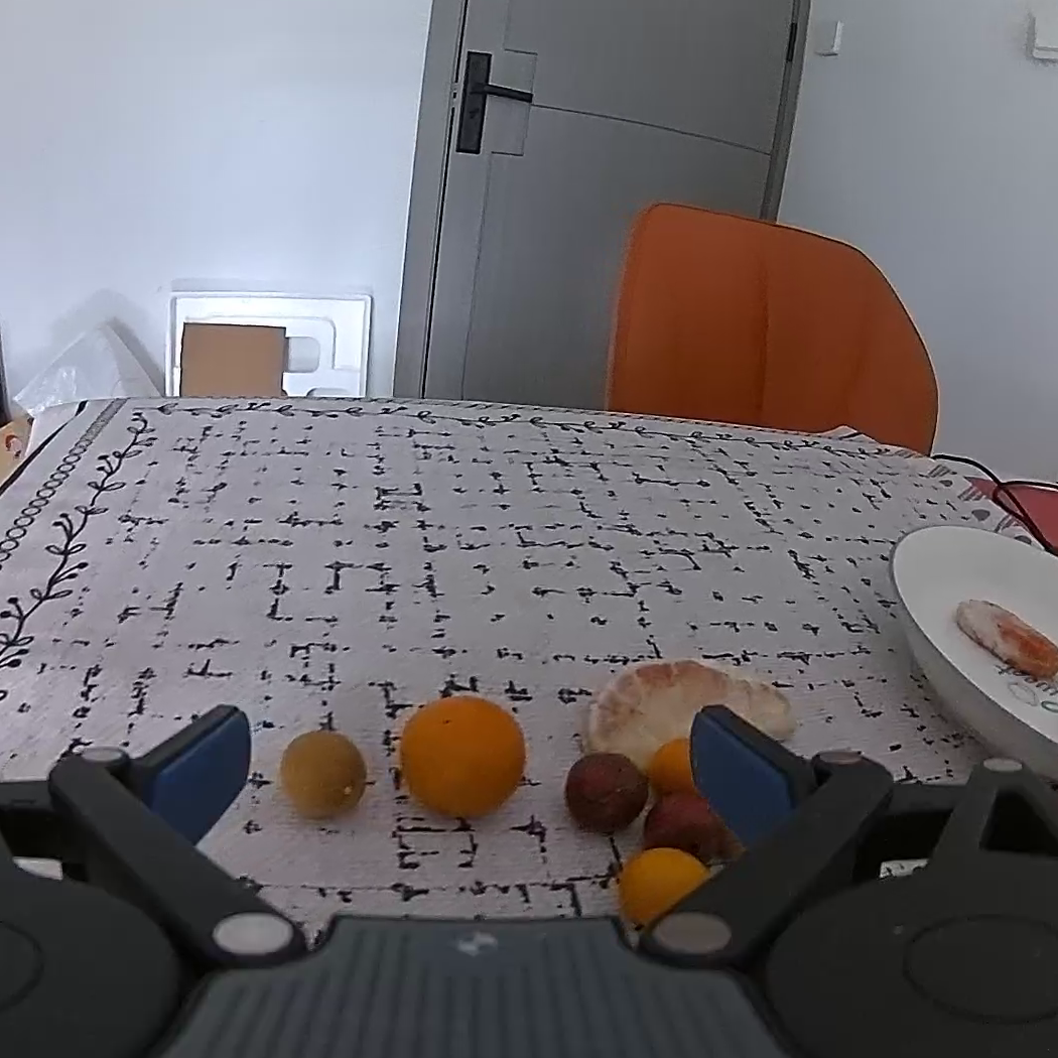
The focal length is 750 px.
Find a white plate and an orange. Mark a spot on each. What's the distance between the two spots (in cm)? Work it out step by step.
White plate: at (937, 566), depth ≈ 34.4 cm
Orange: at (461, 748), depth ≈ 21.1 cm
Difference across the image ≈ 25.3 cm
Depth difference = 34.4 − 21.1 = 13.3 cm
Distance = √(difference across the image² + depth difference²) = √(25.3² + 13.3²) = 28.6 cm
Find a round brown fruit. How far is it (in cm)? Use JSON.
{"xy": [608, 789], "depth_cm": 21.4}
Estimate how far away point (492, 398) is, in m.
1.768
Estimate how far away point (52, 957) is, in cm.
5.0
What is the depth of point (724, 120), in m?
1.492
